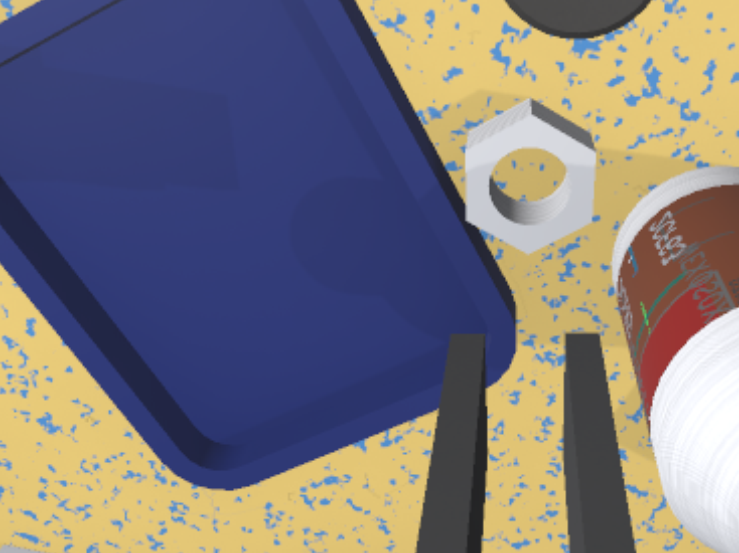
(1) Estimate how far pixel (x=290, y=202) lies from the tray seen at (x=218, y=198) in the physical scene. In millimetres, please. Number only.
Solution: 19
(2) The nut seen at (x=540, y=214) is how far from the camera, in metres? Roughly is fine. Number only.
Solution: 0.22
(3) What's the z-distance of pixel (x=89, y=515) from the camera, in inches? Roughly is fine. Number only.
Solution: 12
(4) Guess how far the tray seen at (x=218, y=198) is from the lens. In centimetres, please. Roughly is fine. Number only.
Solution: 24
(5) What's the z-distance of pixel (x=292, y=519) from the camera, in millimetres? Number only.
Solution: 291
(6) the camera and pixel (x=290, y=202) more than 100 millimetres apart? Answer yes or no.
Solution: yes
